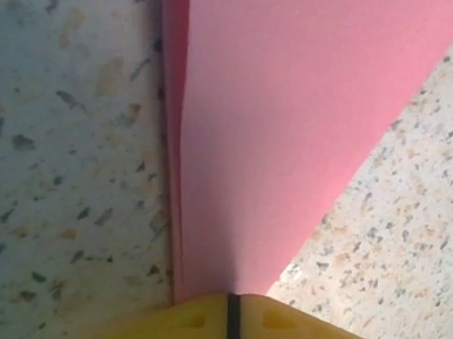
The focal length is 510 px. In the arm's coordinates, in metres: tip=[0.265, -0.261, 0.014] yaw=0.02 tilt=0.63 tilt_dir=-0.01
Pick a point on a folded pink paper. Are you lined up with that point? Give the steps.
Folded pink paper: pixel (331, 47)
Spot straight below the gripper: (220, 304)
Offset right in the image: about 0.023 m
Offset up in the image: about 0.047 m
Image right, in the arm's axes = (cos(yaw), sin(yaw)) = (cos(0.02), sin(0.02)) = (1.000, 0.020)
Image up, in the arm's axes = (-sin(yaw), cos(yaw)) = (-0.020, 1.000)
Move = offset right * image right + offset up * image up = 0.023 * (1.000, 0.020) + 0.047 * (-0.020, 1.000) = (0.022, 0.047) m
Target = tip + move = (0.265, -0.261) + (0.022, 0.047) = (0.287, -0.214) m
Distance to move = sqrt(0.022^2 + 0.047^2) = 0.052 m
Lined up (within 0.02 m)? 0.052 >= 0.02, so no
